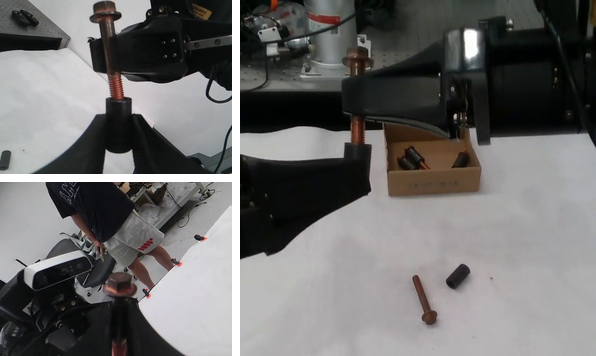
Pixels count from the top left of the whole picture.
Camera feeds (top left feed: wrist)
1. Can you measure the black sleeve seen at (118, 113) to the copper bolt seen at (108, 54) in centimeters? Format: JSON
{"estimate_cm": 3.7}
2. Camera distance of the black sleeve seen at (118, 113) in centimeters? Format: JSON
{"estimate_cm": 10.9}
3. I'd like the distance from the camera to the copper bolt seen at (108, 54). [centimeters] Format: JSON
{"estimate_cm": 11.3}
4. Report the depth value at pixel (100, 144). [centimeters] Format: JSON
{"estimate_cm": 8.8}
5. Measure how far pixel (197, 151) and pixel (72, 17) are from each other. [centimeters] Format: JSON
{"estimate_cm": 85.5}
